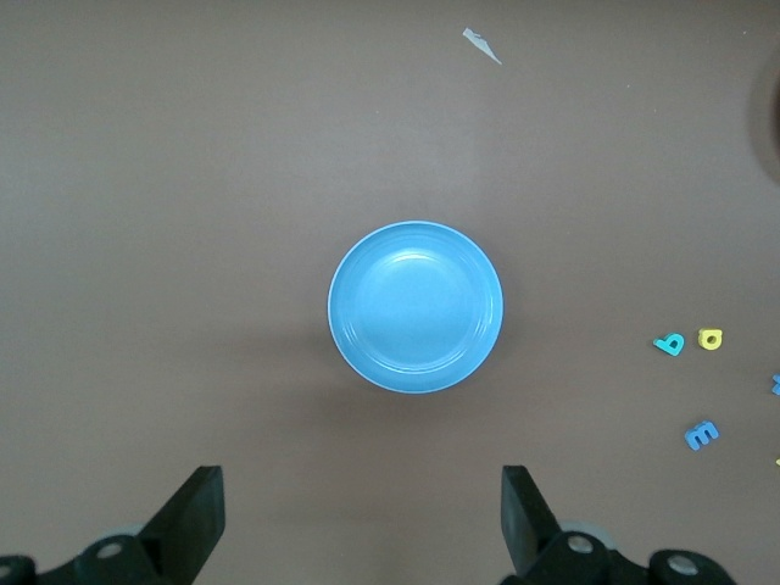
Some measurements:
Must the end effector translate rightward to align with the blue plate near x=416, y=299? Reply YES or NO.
YES
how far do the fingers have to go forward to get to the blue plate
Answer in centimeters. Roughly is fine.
39
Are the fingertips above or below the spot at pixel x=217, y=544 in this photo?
above
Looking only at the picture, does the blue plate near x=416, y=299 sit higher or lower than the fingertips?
higher
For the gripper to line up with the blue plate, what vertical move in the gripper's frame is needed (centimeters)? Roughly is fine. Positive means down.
-3
